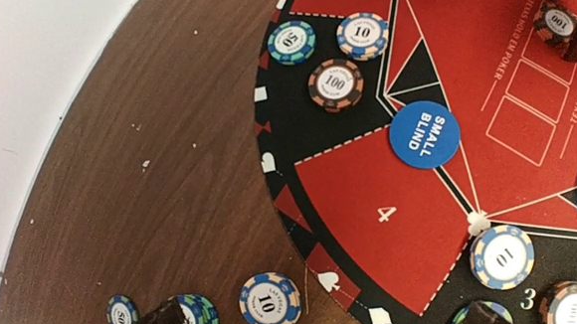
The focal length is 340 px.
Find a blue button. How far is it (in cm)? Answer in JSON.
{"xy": [424, 130], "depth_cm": 22.0}
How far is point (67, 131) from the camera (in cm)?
32.3
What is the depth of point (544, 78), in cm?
21.1
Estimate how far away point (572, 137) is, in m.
0.20
